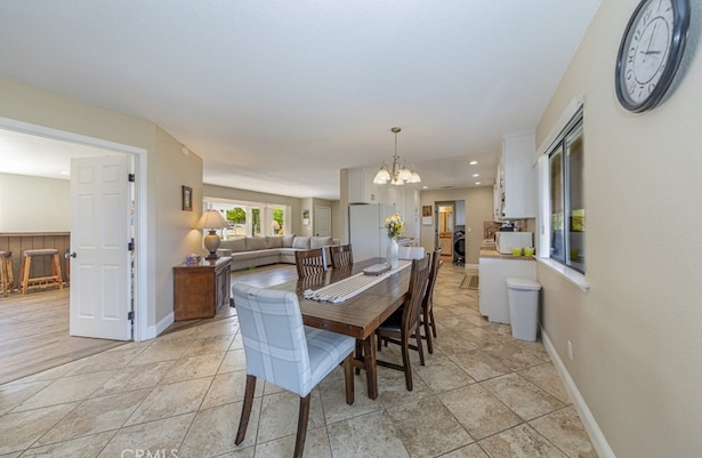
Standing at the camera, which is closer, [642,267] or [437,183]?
[642,267]

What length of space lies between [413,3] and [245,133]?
8.13 feet

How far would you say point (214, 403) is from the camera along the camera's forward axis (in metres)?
1.86

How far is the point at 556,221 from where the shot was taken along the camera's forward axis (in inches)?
102

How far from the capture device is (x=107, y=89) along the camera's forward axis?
7.42ft

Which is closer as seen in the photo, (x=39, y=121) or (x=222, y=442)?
(x=222, y=442)

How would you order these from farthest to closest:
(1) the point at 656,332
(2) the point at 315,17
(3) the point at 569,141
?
1. (3) the point at 569,141
2. (2) the point at 315,17
3. (1) the point at 656,332

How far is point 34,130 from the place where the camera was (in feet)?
7.36

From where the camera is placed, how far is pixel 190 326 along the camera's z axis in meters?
3.30

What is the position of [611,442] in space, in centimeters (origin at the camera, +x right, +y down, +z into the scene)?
(129, 105, 131)

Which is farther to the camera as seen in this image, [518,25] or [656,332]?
[518,25]

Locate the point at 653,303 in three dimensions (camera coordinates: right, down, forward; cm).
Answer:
(115, 28, 100)

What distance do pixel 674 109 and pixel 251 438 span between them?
2.43 m

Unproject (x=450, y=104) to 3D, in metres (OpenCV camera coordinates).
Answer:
(0.94, -1.17, 2.49)

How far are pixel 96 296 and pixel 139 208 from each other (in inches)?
43.5

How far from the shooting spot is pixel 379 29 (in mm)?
1529

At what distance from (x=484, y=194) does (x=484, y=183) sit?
499mm

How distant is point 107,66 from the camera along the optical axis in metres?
1.94

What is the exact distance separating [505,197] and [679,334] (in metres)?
2.80

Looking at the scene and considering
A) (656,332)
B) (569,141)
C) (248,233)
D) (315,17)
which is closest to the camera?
(656,332)

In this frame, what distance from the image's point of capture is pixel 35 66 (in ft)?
6.39

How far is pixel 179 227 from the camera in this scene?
3616 millimetres

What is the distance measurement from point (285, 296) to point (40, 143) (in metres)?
4.68
